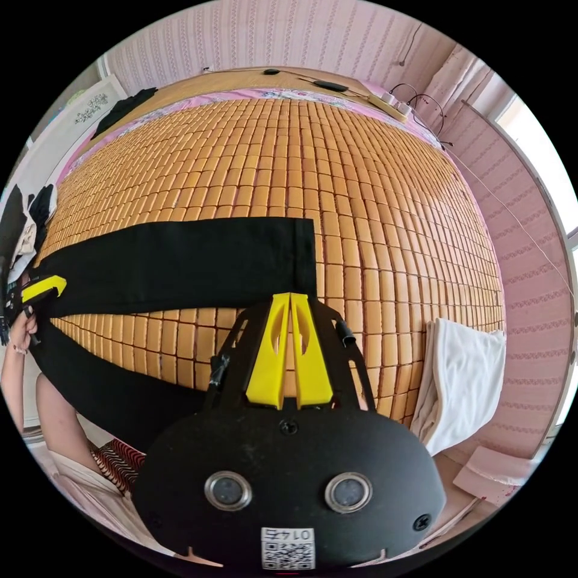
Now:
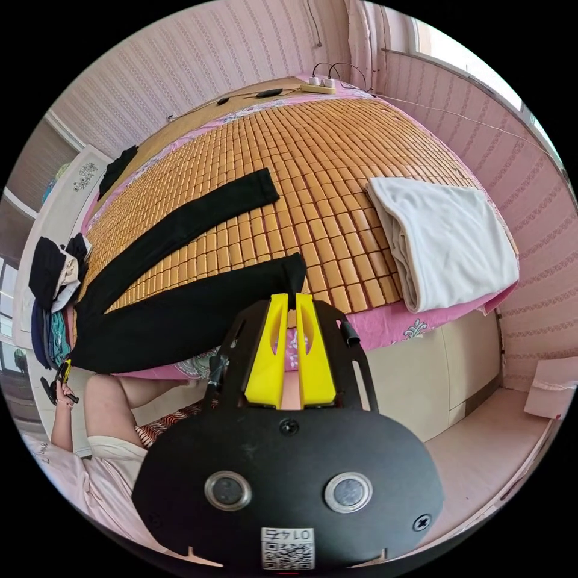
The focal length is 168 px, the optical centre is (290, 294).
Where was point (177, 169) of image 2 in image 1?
[174, 140]
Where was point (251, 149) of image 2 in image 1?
[291, 159]
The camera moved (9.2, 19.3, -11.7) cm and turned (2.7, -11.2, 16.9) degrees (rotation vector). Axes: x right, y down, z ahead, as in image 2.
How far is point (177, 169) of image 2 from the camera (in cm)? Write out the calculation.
Match in image 1: (174, 140)
Lens distortion: too large to triangulate
Depth by eye ≈ 43.2 cm
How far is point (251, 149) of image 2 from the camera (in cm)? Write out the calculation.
Match in image 1: (291, 159)
Lens distortion: too large to triangulate
Depth by eye ≈ 36.9 cm
